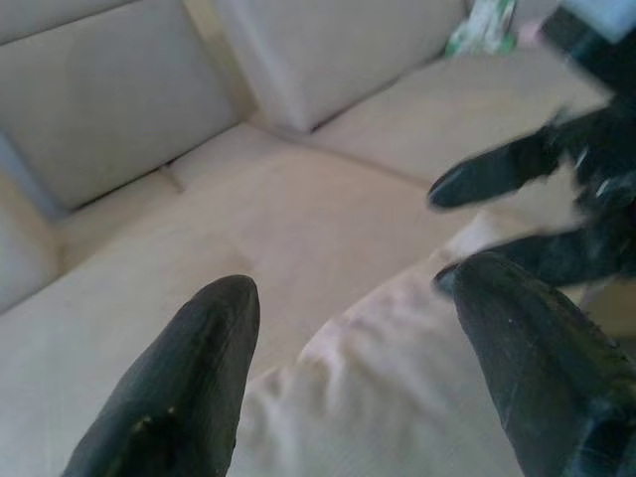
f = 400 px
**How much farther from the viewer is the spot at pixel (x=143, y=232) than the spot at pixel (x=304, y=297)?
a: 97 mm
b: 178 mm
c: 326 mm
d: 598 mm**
c

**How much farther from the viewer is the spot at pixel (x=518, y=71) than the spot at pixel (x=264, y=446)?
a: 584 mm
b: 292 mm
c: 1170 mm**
a

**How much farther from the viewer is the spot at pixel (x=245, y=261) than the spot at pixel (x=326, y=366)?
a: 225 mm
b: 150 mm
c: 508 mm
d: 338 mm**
d

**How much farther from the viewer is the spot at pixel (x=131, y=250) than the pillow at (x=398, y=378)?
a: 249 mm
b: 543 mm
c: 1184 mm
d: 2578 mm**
b

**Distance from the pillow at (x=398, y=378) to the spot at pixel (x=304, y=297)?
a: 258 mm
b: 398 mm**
a

